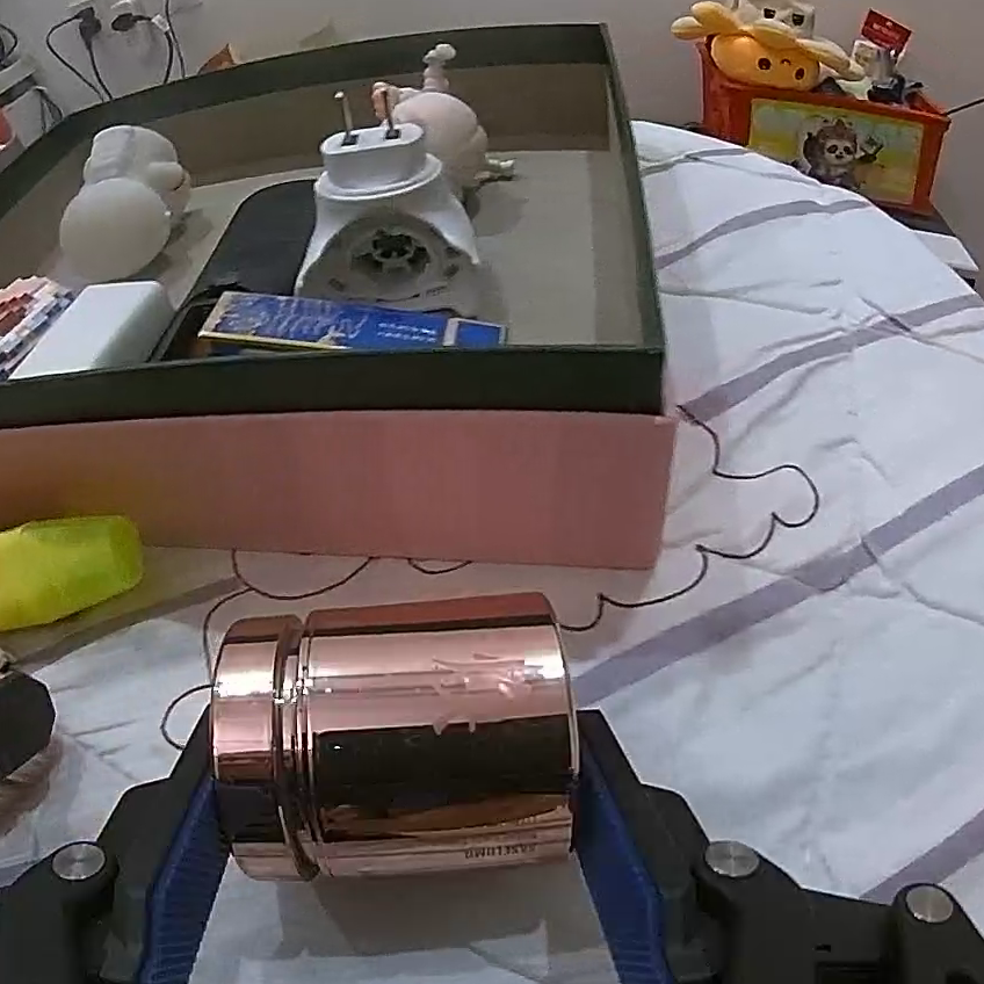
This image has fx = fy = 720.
how wide the copper tin is?
1: 5.3 centimeters
2: 3.3 centimeters
Answer: 1
